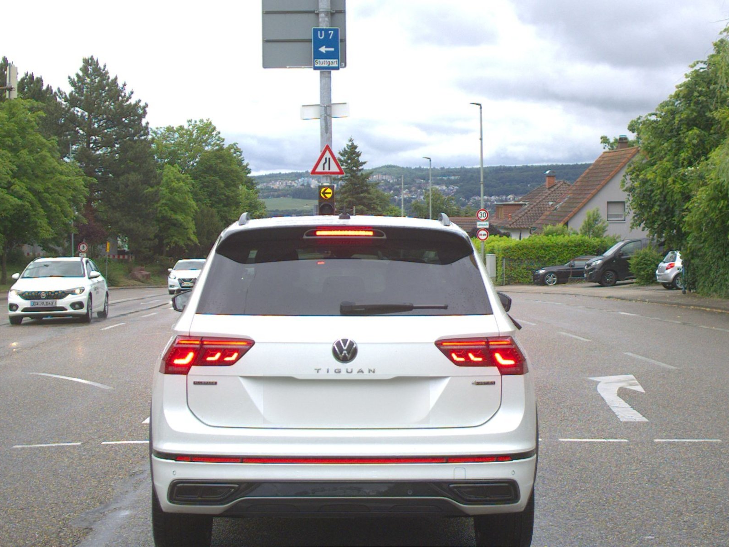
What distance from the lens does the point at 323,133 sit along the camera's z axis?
36.6m

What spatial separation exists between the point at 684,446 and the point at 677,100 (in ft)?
130

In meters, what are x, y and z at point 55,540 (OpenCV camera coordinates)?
(-1.62, 1.39, 8.20)

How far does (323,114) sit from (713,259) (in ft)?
54.4

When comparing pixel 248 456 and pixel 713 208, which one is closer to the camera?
pixel 248 456

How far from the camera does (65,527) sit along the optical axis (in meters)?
8.55

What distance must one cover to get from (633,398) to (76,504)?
7.78 m

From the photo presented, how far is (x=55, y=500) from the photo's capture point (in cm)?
937

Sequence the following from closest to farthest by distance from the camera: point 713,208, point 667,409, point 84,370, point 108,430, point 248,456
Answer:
point 248,456, point 108,430, point 667,409, point 84,370, point 713,208

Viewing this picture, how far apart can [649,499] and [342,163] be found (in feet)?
90.9

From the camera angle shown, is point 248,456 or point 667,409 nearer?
point 248,456

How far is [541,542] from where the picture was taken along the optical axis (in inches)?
300

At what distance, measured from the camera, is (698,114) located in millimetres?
48619

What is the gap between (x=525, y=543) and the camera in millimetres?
6993

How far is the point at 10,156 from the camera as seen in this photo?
67339 mm

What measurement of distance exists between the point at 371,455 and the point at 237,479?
59cm

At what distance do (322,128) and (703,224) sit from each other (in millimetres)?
13851

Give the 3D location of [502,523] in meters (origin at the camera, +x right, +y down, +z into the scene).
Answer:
(0.60, 1.08, 6.81)

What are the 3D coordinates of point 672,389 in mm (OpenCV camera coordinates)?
(3350, 1259, 16962)

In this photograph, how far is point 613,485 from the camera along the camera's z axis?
996 centimetres

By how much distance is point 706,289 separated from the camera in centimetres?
5070

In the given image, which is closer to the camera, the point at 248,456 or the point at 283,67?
the point at 248,456

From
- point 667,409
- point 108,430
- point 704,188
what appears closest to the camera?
point 108,430
